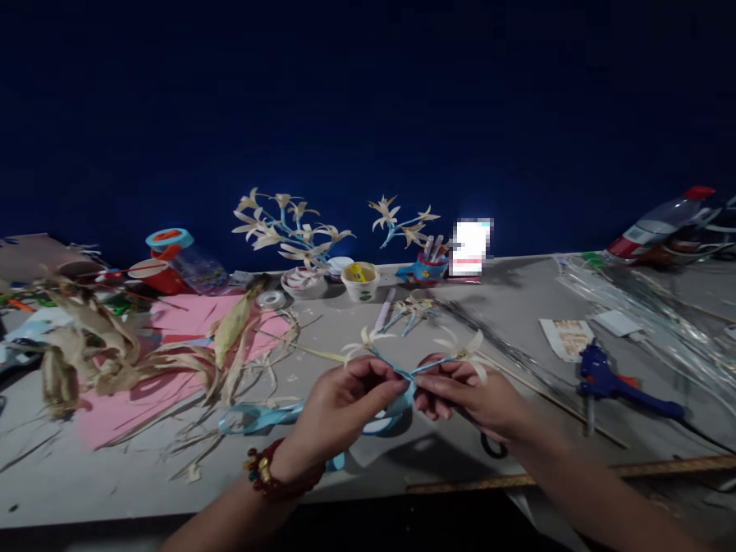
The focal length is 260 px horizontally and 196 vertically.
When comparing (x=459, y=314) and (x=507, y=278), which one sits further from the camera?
(x=507, y=278)

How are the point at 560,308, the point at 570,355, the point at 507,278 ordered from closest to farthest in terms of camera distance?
the point at 570,355
the point at 560,308
the point at 507,278

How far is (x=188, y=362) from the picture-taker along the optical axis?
41.5 centimetres

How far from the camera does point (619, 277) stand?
0.56m

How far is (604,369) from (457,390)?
339 mm

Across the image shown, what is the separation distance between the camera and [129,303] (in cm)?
53.4

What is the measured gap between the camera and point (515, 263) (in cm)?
61.6

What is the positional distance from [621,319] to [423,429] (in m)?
0.44

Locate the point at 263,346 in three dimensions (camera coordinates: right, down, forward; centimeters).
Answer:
(-18.6, 16.8, 45.4)

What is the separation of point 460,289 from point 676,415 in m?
0.37

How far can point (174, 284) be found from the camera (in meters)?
0.56

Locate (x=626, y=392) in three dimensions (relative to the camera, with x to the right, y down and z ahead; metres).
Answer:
(0.373, 0.223, 0.369)

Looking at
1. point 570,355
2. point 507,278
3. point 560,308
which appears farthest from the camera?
point 507,278

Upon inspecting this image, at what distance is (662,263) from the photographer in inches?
23.64

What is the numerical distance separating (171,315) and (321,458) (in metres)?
0.48

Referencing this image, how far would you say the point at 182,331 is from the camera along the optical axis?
0.48m

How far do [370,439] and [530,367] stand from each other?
0.949 feet

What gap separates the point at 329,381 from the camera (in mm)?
227

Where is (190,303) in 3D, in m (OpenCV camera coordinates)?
(-0.372, 0.077, 0.536)

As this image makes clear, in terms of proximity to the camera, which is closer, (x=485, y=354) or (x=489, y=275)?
(x=485, y=354)

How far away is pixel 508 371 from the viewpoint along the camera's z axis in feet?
1.35

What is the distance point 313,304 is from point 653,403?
0.56 metres

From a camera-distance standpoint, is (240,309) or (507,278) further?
(507,278)
